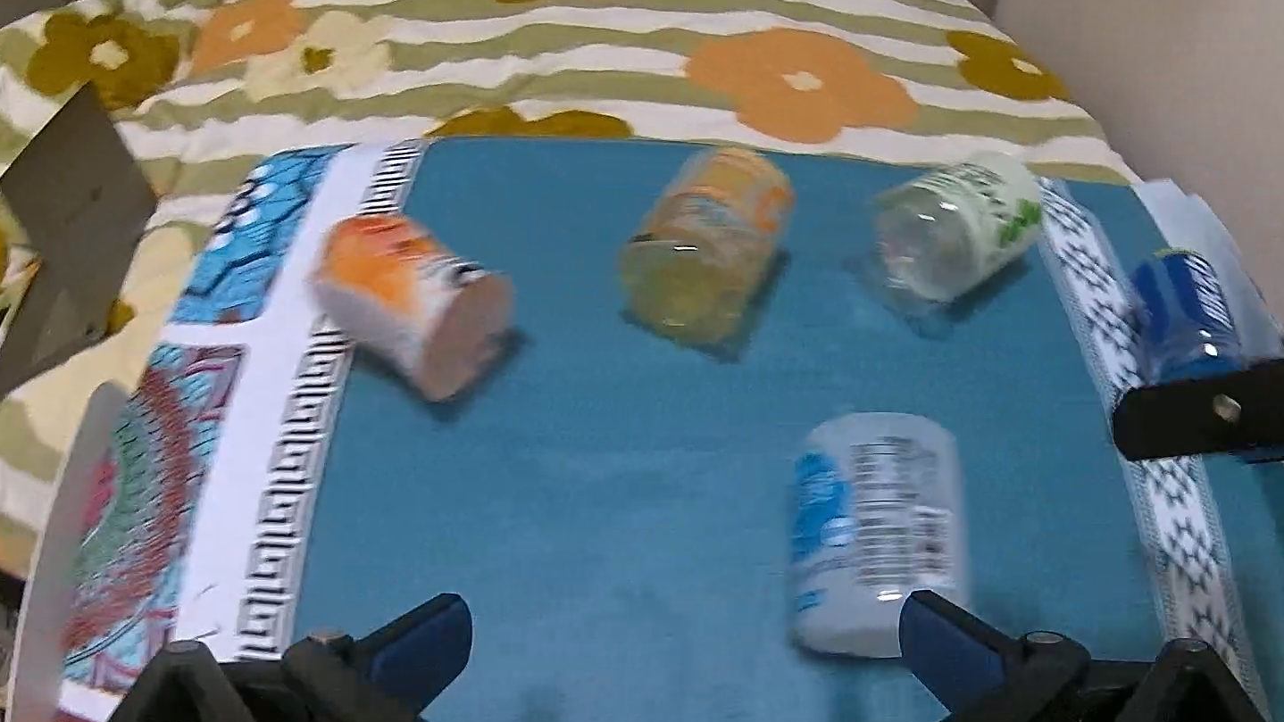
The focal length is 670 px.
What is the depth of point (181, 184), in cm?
62.5
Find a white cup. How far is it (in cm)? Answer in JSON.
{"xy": [878, 534], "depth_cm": 20.5}
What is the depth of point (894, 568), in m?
0.20
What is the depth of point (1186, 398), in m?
0.14
